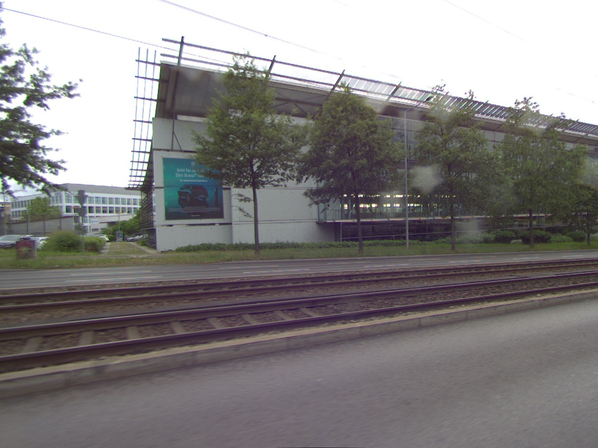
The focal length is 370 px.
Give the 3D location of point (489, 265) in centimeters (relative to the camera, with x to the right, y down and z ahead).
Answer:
(844, 177, 1575)

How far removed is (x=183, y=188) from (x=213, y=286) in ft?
97.8

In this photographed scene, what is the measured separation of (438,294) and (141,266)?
14128 mm

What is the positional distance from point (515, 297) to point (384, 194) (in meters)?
22.5

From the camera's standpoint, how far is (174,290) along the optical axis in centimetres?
959

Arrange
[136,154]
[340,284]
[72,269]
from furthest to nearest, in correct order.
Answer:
[136,154] > [72,269] > [340,284]

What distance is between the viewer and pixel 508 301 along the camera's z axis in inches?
261

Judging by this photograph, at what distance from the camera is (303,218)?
1673 inches

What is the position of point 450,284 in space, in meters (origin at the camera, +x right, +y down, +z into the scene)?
(4.02, 1.54, 9.51)

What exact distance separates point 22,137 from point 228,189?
2240 cm

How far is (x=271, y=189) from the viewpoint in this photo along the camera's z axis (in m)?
40.8

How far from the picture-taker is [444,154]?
28140 millimetres

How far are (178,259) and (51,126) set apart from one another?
28.8 ft

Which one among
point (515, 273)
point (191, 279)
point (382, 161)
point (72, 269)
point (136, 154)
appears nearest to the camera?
point (191, 279)

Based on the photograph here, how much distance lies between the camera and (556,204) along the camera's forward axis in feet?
126

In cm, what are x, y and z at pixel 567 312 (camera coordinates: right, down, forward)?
(478, 152, 625)

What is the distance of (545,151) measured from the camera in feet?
113

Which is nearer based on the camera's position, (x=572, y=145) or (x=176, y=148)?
(x=572, y=145)

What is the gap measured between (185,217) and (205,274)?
26536 mm

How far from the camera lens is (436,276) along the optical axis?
1182cm

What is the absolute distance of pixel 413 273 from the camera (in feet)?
38.5

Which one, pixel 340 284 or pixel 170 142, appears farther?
pixel 170 142

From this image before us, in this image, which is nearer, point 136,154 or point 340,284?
point 340,284
